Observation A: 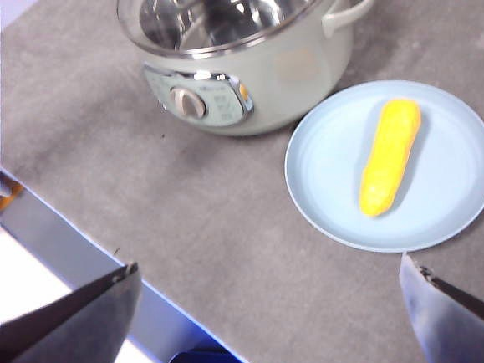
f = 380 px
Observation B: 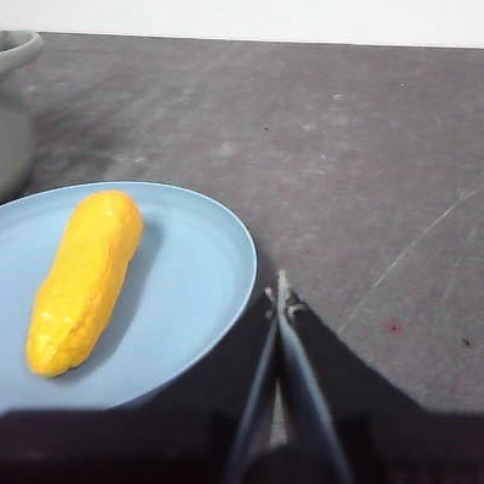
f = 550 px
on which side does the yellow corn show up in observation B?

Left

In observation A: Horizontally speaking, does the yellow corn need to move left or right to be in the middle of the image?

Left

